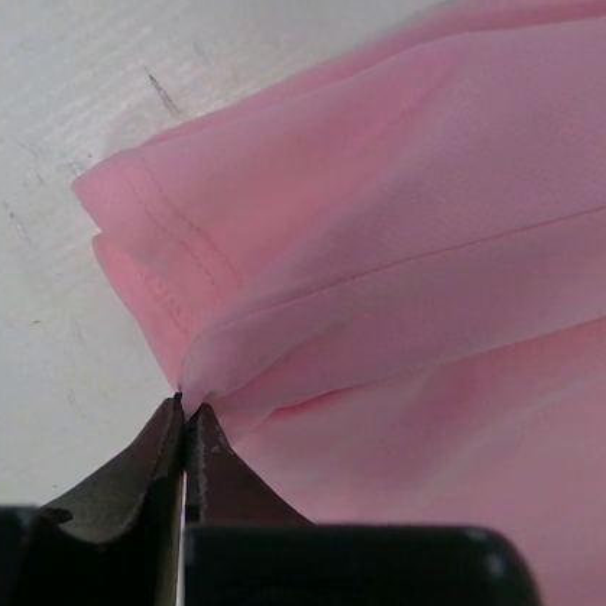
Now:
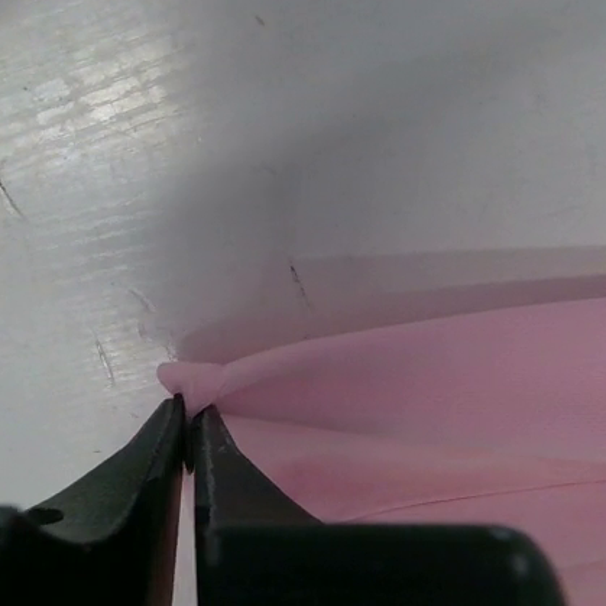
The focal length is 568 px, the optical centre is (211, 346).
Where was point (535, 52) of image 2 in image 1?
out of view
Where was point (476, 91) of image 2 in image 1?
out of view
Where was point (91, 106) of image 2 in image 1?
out of view
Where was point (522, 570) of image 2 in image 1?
on the gripper
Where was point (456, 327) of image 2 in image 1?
[324, 83]
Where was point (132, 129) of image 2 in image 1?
out of view
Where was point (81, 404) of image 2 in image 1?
[9, 273]
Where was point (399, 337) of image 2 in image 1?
[268, 111]
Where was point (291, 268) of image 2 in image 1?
[150, 76]
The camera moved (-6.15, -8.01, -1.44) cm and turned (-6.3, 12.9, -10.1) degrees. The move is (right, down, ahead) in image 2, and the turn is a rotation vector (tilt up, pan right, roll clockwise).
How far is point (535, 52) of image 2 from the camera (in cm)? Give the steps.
In image 1: out of view, so can't triangulate
Depth: about 14.0 cm
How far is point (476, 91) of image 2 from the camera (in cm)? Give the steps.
In image 1: out of view, so can't triangulate
Depth: about 14.4 cm
